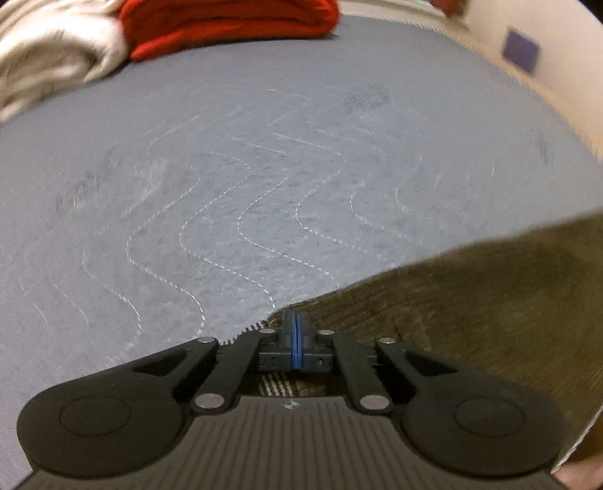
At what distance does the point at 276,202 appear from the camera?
0.228m

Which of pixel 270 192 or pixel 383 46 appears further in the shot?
pixel 383 46

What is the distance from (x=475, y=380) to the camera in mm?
63

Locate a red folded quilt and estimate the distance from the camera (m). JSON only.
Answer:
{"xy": [234, 22], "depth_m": 0.506}

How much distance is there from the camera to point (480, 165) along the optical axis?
0.953ft

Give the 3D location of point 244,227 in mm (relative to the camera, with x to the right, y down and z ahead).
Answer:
(-39, -21, 212)

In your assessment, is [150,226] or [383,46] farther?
[383,46]

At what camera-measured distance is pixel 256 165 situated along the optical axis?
254mm

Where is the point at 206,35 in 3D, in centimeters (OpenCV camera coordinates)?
(-21.6, -53.6, 50.9)

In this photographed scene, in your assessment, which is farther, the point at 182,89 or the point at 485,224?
the point at 182,89

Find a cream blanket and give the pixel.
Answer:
[49,56]

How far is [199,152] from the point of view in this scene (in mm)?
264

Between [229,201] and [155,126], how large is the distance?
7.21 inches

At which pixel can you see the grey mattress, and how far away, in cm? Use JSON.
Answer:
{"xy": [263, 169], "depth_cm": 25.1}

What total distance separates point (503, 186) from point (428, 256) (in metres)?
0.185

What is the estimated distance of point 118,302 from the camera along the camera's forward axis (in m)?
0.171

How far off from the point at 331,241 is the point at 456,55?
1.034m

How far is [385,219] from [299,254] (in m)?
0.080

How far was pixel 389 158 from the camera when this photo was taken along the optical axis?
275 millimetres

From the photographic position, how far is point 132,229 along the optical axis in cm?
20.6
